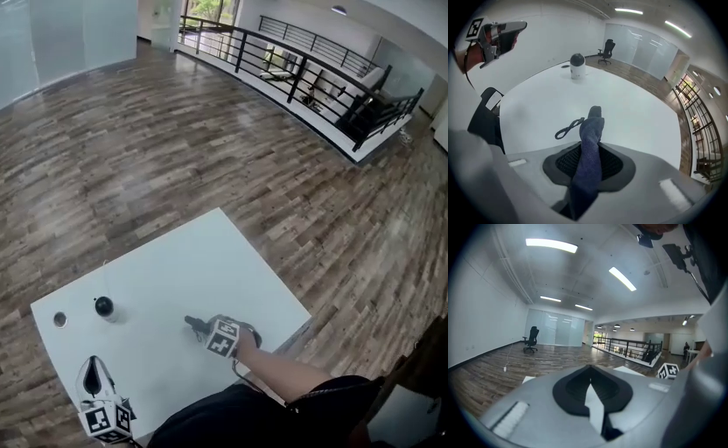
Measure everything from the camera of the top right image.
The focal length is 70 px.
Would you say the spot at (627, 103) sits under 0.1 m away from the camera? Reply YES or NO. NO
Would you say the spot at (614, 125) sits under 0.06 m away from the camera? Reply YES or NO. NO
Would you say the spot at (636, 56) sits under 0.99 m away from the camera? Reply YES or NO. NO
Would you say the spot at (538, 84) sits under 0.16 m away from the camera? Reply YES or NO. NO
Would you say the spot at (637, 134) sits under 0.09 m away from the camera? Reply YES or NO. NO
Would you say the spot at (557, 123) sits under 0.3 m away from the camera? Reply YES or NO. YES
